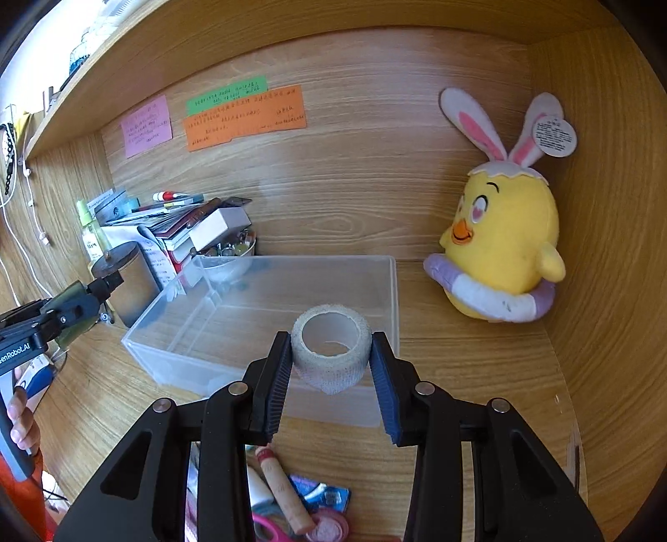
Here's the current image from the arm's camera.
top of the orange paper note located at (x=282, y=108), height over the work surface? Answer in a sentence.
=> Its top is 26.3 cm up.
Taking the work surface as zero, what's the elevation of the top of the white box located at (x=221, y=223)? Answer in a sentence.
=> It reaches 11.5 cm.
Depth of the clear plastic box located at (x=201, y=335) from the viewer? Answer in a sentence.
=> I'd estimate 30.1 cm.
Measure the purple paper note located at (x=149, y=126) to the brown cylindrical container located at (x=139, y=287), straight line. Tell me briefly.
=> Just about 29.5 cm.
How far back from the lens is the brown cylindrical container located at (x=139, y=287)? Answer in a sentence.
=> I'd say 30.2 cm.
